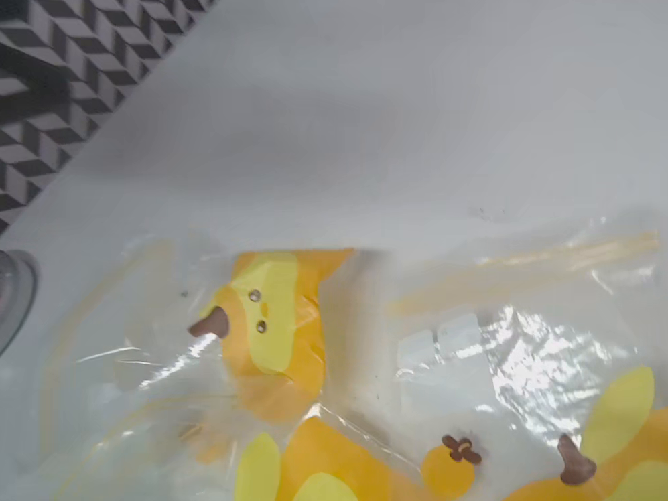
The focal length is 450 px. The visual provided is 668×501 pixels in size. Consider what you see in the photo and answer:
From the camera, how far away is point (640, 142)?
0.967 feet

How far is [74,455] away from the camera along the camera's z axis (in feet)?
1.145

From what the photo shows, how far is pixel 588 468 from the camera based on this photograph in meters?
0.186

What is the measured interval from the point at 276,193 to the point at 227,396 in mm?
186

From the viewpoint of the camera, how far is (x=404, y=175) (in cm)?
37.5

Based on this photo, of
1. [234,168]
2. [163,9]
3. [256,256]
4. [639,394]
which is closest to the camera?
[639,394]

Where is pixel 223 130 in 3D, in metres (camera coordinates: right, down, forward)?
(-0.105, -0.111, 0.523)

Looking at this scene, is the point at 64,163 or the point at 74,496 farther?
the point at 64,163

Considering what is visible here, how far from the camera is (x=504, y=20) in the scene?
44.7cm

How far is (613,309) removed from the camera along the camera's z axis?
0.235 m

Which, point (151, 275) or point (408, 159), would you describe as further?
point (151, 275)

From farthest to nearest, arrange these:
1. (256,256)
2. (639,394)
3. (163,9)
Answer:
(163,9) > (256,256) > (639,394)

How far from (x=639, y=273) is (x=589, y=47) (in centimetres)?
22.7

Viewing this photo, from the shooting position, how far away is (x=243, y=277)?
1.017 ft

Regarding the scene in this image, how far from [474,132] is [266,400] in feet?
0.826

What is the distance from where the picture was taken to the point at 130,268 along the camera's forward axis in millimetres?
450

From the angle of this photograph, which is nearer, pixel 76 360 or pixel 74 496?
pixel 74 496

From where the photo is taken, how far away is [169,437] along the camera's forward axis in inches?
12.17

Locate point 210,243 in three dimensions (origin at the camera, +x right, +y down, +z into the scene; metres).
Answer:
(-0.099, -0.003, 0.427)

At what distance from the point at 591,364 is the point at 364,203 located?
8.33 inches

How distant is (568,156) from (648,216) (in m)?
0.077

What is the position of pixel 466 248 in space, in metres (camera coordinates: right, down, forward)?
(0.094, -0.001, 0.306)

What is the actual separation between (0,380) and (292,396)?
0.978 ft
